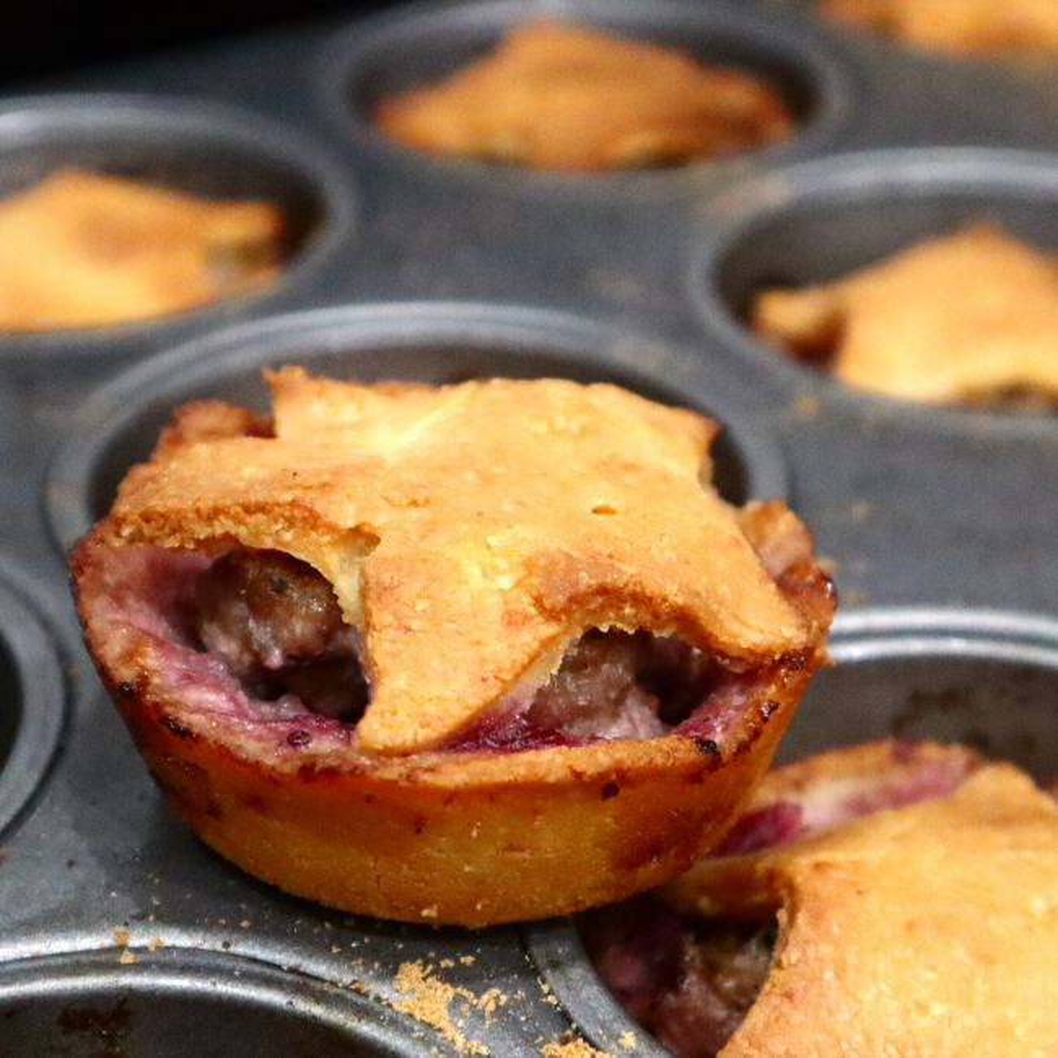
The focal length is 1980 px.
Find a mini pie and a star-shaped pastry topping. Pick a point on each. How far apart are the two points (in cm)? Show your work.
Mini pie: at (450, 642), depth ≈ 17.6 cm
Star-shaped pastry topping: at (474, 529), depth ≈ 18.4 cm
Offset in the image plane ≈ 1.0 cm
Depth offset = 18.4 - 17.6 = 0.8 cm
Total distance = √(offset in the image plane² + depth offset²) = √(1.0² + 0.8²) = 1.3 cm
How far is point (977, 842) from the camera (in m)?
0.198
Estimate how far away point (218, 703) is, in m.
0.184
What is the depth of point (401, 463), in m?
0.193
